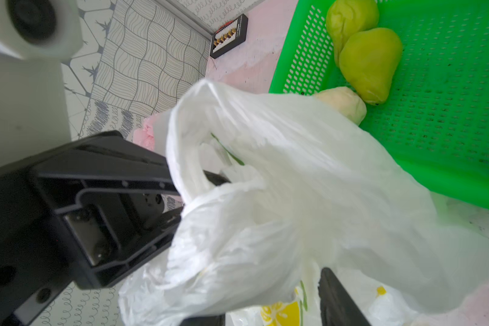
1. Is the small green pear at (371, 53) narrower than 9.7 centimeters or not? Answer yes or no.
yes
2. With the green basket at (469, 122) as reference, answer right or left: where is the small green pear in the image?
left
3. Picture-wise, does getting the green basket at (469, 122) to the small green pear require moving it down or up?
up
